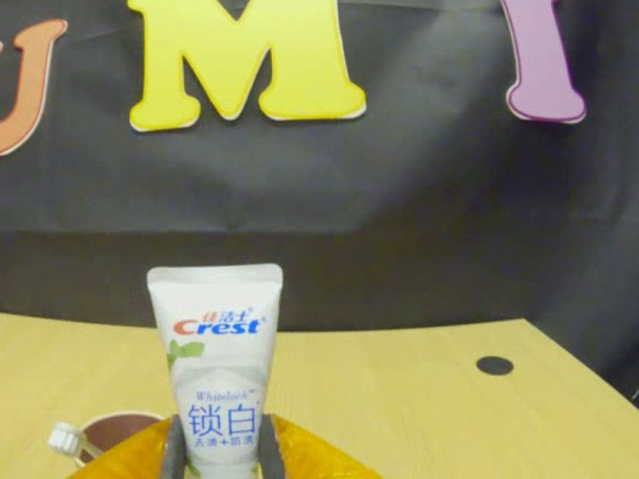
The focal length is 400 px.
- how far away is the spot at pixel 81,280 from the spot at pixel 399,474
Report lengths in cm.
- About 56.4 cm
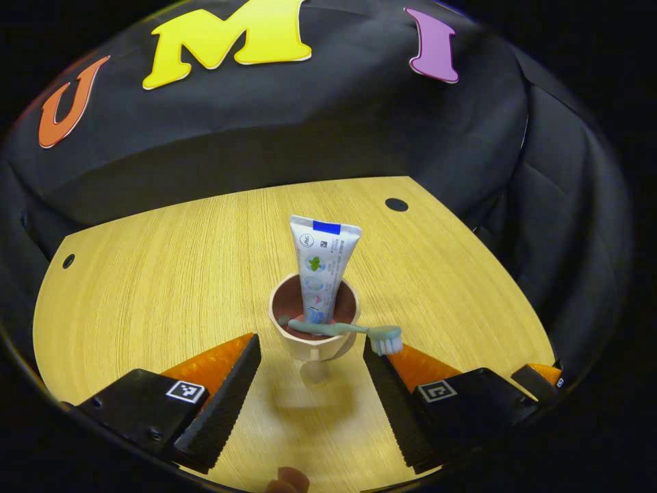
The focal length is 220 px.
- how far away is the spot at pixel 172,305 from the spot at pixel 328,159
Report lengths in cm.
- About 42.2 cm
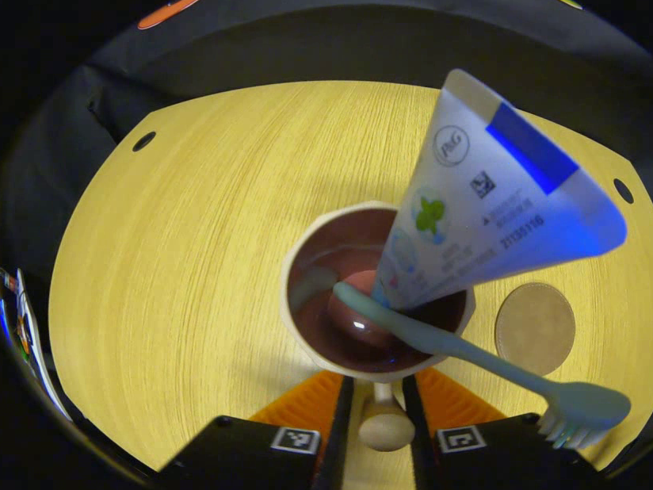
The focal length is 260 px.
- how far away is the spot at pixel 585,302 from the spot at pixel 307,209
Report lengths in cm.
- About 34.3 cm
